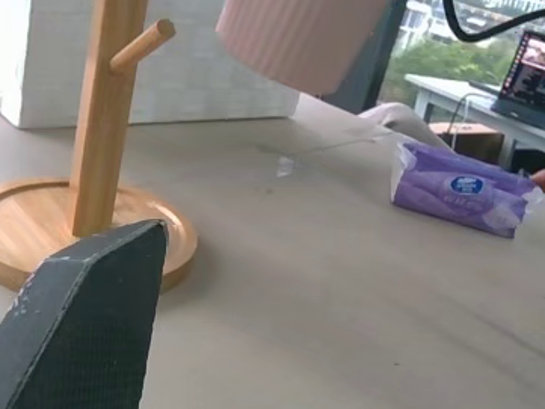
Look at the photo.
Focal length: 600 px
**In this photo, does point <331, 397> lie less than 36 centimeters from the point the shot was taken from?
A. No B. Yes**
B

**What's the camera's distance to point <352, 175>?
A. 484.7 centimeters B. 60.7 centimeters C. 242.6 centimeters D. 121.4 centimeters**
B

**is point <452, 171> nearer to camera compared to point <106, 20>
A. Yes B. No**
B

**Could you estimate how far point <233, 284> is from the camera?
A. 35.6 centimeters B. 66.1 centimeters**
A

**How far does point <234, 24> lie from the point of view of this shot?
A. 35.2 centimeters B. 73.1 centimeters C. 314.7 centimeters D. 151.7 centimeters**
A

**Give the depth of point <468, 367> relative to the camera.
A. 15.2 centimeters B. 33.2 centimeters C. 6.9 centimeters**
B

**Kindly provide the distance between point <233, 284> and point <468, 367>.
A. 8.8 centimeters B. 5.4 centimeters C. 23.5 centimeters D. 14.4 centimeters**
D

